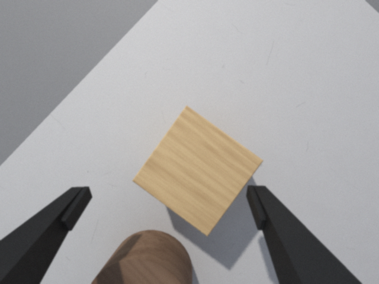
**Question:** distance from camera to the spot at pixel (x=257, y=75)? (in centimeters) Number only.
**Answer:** 11.8

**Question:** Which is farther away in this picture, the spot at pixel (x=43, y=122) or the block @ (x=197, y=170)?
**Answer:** spot at pixel (x=43, y=122)

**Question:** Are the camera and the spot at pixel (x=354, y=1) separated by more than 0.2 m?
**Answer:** No

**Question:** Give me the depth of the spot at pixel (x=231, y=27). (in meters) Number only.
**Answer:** 0.119

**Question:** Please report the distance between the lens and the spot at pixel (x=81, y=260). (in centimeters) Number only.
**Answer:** 12.2

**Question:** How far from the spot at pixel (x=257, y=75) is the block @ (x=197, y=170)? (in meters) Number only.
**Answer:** 0.073

